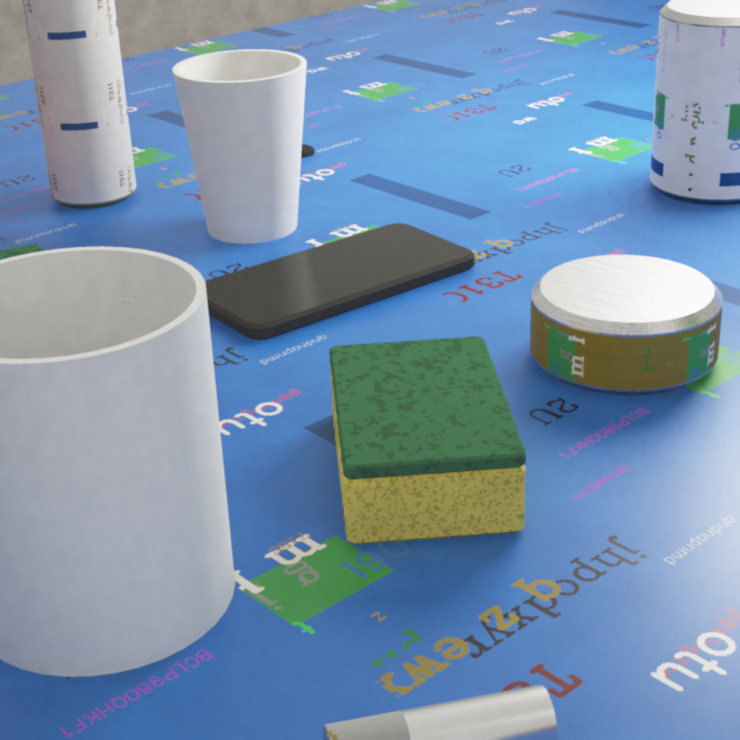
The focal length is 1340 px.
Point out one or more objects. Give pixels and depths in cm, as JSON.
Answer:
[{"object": "can", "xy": [625, 324], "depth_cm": 56.9}, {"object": "phone", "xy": [332, 280], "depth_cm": 69.2}]

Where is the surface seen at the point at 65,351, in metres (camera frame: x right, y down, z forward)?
(-0.107, -0.007, 0.471)

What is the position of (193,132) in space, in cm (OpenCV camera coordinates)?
(-9.8, -13.1, 74.2)

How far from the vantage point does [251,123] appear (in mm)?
726

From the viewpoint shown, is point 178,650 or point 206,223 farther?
point 206,223

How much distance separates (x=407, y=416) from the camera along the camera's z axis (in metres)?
0.503

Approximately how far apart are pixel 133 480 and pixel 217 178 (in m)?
0.372

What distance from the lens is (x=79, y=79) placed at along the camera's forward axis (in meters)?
0.789

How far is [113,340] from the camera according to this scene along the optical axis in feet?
1.545

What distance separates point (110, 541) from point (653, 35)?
916 millimetres

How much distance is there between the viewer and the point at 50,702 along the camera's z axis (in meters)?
0.417

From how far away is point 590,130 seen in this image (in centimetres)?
93.8

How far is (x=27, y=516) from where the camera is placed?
0.402m

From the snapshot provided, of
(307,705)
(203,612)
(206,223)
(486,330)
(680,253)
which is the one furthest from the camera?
(206,223)

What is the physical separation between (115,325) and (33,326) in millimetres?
28

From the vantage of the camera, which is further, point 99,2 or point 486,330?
point 99,2

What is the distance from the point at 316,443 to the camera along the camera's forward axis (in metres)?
0.557

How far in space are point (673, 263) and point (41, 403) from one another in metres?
0.342
